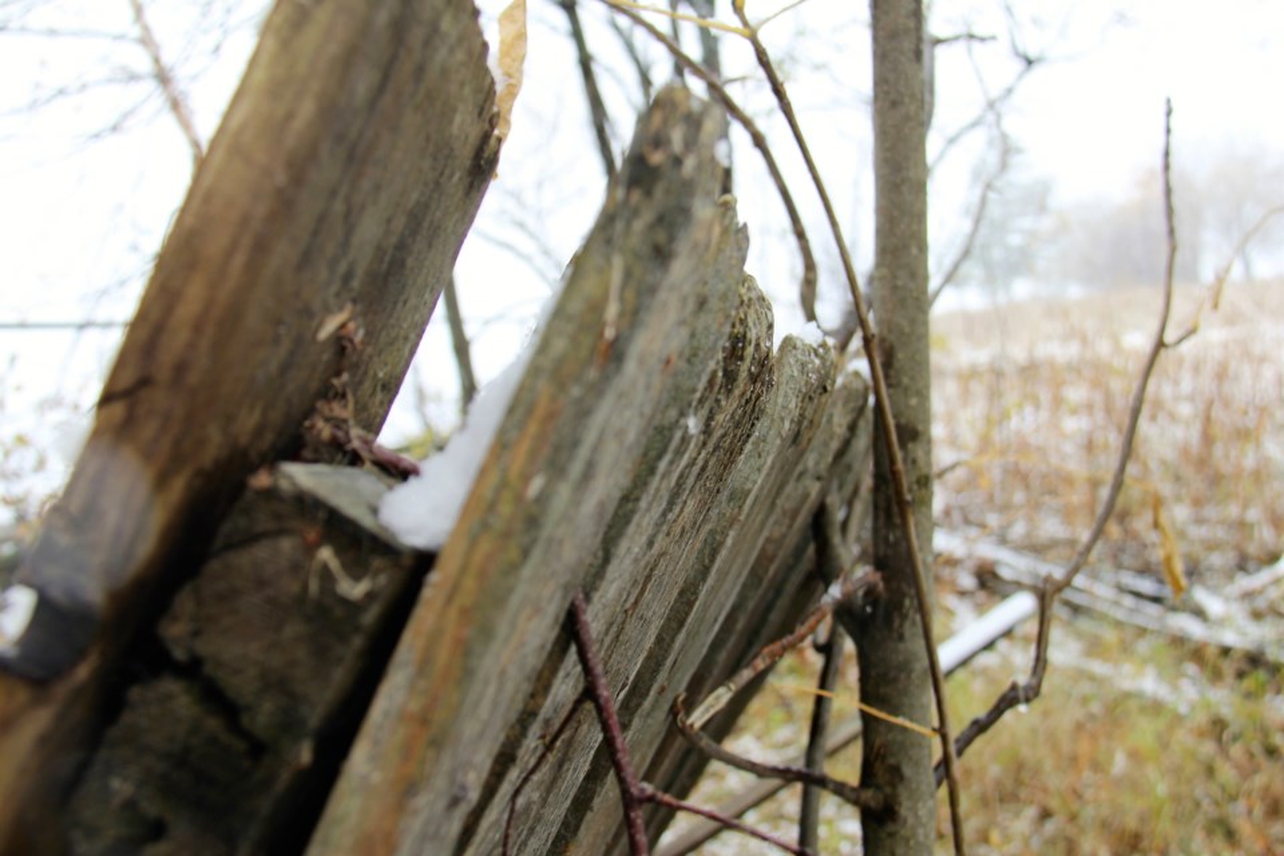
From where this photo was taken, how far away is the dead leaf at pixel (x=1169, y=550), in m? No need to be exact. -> 0.57 m
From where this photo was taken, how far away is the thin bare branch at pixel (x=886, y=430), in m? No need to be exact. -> 0.46 m
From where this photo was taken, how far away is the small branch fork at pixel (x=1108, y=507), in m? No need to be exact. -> 0.57 m
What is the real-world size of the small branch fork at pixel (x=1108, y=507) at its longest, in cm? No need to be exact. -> 38 cm
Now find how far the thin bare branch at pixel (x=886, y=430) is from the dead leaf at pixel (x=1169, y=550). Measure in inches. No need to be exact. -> 9 in
